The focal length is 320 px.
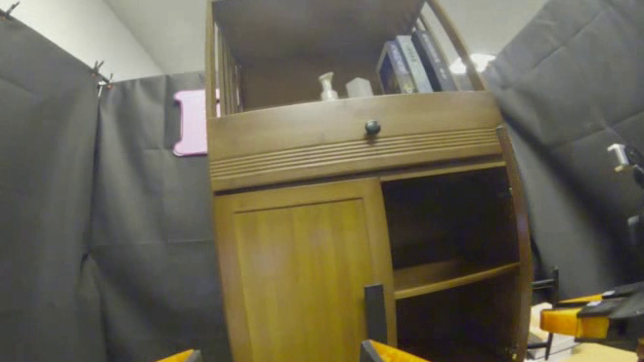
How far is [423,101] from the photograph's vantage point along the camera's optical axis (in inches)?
22.99

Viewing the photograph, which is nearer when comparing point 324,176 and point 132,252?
point 324,176

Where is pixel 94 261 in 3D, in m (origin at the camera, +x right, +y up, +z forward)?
(-0.820, -0.331, 0.883)

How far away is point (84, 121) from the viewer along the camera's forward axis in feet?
3.262

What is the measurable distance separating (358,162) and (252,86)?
62.3 cm

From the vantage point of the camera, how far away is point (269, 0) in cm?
74.7

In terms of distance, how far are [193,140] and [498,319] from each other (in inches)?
47.85

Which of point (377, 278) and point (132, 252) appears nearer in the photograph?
point (377, 278)

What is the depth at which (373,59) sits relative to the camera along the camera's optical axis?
1.000 m

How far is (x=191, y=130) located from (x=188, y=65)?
6.257 ft

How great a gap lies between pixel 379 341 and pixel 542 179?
1.300 metres

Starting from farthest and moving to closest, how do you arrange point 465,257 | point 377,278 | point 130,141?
point 130,141 → point 465,257 → point 377,278

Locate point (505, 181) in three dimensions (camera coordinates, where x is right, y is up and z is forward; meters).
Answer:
(0.399, 0.004, 0.594)

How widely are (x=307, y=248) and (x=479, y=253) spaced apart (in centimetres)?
49.3

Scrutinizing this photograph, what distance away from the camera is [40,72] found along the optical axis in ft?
2.443

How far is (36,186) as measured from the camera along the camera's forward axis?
686mm

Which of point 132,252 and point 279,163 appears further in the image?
point 132,252

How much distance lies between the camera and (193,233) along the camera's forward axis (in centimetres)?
101.9

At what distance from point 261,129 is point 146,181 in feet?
2.407

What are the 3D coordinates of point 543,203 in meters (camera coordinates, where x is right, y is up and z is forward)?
(1.046, -0.102, 1.192)

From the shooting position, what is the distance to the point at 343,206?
0.523 meters

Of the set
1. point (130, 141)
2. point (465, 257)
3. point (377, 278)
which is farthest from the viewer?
point (130, 141)

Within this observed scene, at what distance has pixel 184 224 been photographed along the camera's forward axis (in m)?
1.020
